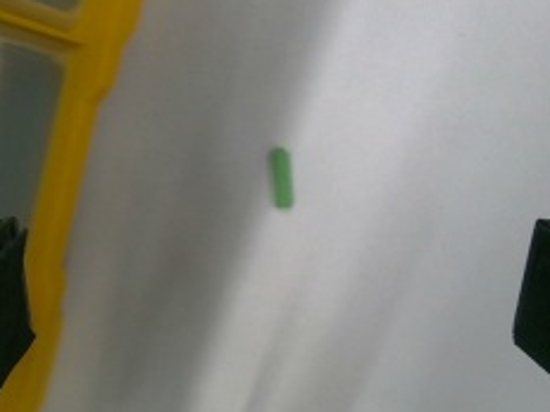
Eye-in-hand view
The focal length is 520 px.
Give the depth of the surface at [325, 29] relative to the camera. 21.8 centimeters
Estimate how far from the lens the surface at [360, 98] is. 22.0 centimeters
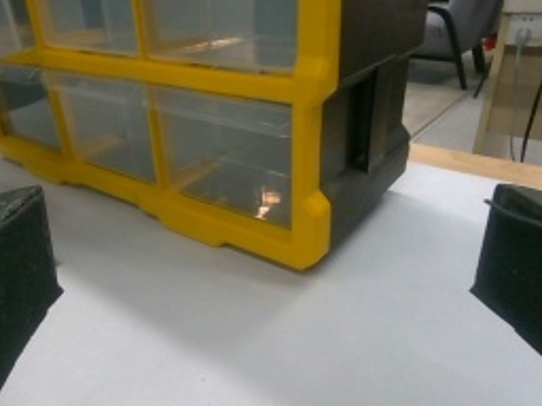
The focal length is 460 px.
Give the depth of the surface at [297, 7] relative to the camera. 22.8 centimeters
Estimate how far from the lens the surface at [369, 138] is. 29.4 centimeters
